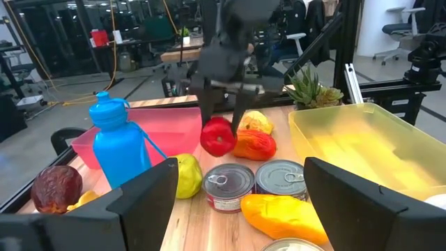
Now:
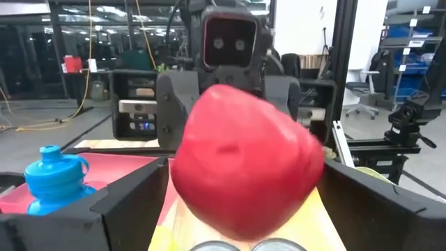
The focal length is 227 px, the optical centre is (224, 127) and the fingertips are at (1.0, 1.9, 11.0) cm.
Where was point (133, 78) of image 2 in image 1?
[156, 45]
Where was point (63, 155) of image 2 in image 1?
[111, 98]
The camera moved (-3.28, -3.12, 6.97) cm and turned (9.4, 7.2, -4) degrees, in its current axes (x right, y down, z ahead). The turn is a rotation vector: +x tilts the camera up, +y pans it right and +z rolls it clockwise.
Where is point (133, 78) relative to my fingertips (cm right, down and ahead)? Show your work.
In image 1: (156, 45)
Lens distortion: small
With the camera's turn undone = (156, 45) rotated by (-9.4, -7.2, 4) degrees = (132, 77)
Parallax in x = 132 - 133 = -1 px, too small to triangulate
Depth by eye ≈ 18.7 cm
Right of the camera = (x - centre x) * depth / focal length = (133 - 224) * 18.7 / 227 = -7.5 cm
Down from the camera = (y - centre y) * depth / focal length = (78 - 127) * 18.7 / 227 = -4.0 cm
From the fingertips = (right, down, depth) - fingertips = (-7.5, -4.0, 18.7) - (1.0, 1.9, 11.0) = (-8.5, -5.9, 7.7) cm
Between the fingers? no
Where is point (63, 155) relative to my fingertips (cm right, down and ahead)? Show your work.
In image 1: (111, 98)
Lens distortion: small
With the camera's turn undone = (111, 98) rotated by (-9.4, -7.2, 4) degrees = (75, 125)
Parallax in y = 125 - 155 = -30 px
Pixels from centre = 125 - 127 = -2 px
Depth = (focal length * move down - pixels from centre * move ahead) / parallax = (227 * (-3.12) - (-2) * 6.97) / (-30) = (-708.24 - (-13.94)) / (-30) = -694.3 / (-30) = 23.1 cm
Right of the camera ≈ -16.6 cm
Down from the camera ≈ 2.9 cm
From the fingertips = (right, down, depth) - fingertips = (-16.6, 2.9, 23.1) - (1.0, 1.9, 11.0) = (-17.6, 1.0, 12.1) cm
Between the fingers? no
